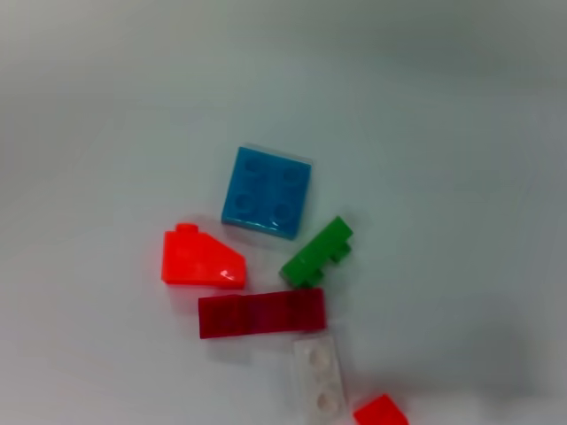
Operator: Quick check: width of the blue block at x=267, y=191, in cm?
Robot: about 3.2 centimeters
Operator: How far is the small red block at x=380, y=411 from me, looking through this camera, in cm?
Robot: about 20.4 centimeters
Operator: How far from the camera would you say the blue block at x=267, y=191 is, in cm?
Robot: about 21.6 centimeters
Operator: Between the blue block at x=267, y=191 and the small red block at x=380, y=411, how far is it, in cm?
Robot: about 9.5 centimeters
